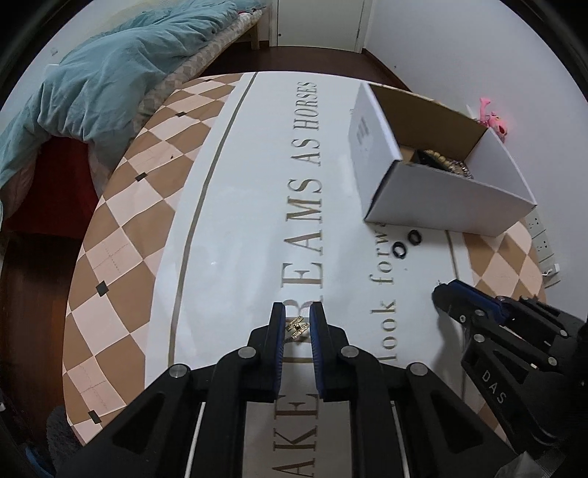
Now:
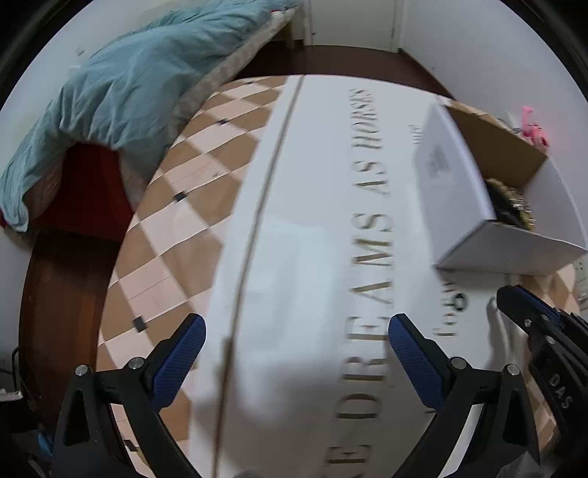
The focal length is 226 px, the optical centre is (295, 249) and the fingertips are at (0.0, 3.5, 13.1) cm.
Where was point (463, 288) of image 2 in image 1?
[396, 239]
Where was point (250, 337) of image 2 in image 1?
[194, 286]
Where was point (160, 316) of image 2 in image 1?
[120, 277]
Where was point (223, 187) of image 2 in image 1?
[178, 166]
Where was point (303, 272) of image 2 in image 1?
[242, 228]
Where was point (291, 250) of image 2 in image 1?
[233, 211]
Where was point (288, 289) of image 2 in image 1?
[230, 243]
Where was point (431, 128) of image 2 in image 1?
[359, 103]
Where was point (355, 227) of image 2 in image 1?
[290, 190]
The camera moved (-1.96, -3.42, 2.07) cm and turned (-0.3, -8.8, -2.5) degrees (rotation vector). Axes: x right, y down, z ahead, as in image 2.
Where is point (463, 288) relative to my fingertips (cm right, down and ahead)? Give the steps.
In image 1: (396, 239)
Lens distortion: too large to triangulate
Depth by eye ~ 13.7 cm
Right of the camera ~ 12.9 cm
Down from the camera ~ 3.0 cm
From the fingertips = (right, down, depth) - fingertips = (12.9, 3.0, 13.7) - (0.0, 3.5, 13.1) = (12.9, -0.5, 0.6) cm
Between the fingers? no
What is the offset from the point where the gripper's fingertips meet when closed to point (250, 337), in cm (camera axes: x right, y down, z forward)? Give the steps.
In image 1: (194, 286)
Lens distortion: small
Without the rotation = (194, 286) rotated by (0.3, 8.8, 2.5) degrees = (232, 279)
Disparity in y = 279 - 337 = -58 px
Pixels from centre = 279 - 249 = 30 px
Depth = (focal length * move down - pixels from centre * move ahead) / disparity = (226 * (-3.42) - 30 * 2.07) / (-58) = (-772.92 - 62.1) / (-58) = -835.02 / (-58) = 14.4 cm
Right of the camera ~ -3.1 cm
Down from the camera ~ 6.0 cm
From the fingertips = (right, down, depth) - fingertips = (-3.1, 6.0, 14.4) - (0.0, 3.5, 13.1) = (-3.1, 2.5, 1.3) cm
Between the fingers? no
